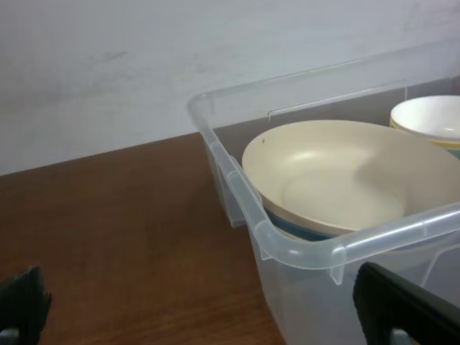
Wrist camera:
<question>Does the container at [449, 247] lie closer than 7.6 centimetres to the tips of the claw? Write 1 for yes and 0 for no.</question>
<answer>0</answer>
<question>Need the left-right offset of the cream bowl at [345, 175] wrt the fingertips.</question>
<answer>It comes to 16.5 centimetres right.</answer>
<question>how far forward must the claw go to be level with the cream bowl at [345, 175]</question>
<answer>Around 26.3 centimetres forward.</answer>
